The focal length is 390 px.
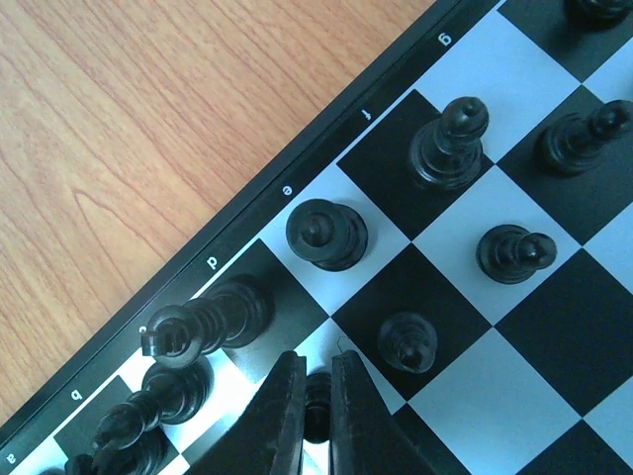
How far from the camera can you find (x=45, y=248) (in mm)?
147

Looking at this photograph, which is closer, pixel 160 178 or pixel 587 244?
pixel 587 244

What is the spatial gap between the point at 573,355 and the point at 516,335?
15 millimetres

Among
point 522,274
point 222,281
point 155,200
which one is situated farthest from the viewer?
point 155,200

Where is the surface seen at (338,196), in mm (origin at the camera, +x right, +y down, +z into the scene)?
(6, -12, 113)

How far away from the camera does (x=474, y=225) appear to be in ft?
0.351

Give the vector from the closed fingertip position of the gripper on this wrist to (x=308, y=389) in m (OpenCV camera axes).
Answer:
(-0.003, 0.007, 0.009)

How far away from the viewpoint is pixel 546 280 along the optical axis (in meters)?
0.103

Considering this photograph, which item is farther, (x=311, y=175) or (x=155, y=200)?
(x=155, y=200)

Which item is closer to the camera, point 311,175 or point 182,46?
point 311,175

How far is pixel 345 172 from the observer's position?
11.3 cm

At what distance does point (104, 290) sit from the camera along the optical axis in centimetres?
14.2

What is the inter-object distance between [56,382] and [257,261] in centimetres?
7.9

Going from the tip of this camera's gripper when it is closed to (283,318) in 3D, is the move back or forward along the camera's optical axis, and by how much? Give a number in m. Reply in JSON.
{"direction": "forward", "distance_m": 0.019}

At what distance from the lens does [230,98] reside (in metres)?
0.139

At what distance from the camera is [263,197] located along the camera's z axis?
4.62 inches

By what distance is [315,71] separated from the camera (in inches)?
5.30

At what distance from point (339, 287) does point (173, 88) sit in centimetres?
9.7

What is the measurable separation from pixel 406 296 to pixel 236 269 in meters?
0.051

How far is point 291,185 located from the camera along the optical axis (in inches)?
4.57

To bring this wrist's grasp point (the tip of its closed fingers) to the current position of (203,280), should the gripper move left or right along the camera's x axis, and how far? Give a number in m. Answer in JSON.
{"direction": "left", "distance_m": 0.036}

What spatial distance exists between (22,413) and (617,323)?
0.182 meters

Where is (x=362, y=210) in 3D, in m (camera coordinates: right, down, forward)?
(0.013, -0.008, 0.112)

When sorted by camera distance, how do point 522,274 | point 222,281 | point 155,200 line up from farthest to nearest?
1. point 155,200
2. point 222,281
3. point 522,274

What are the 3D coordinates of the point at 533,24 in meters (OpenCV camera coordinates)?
(0.061, -0.060, 0.108)

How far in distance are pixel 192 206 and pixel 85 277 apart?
5.0cm

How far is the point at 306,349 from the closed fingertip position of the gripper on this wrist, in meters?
0.018
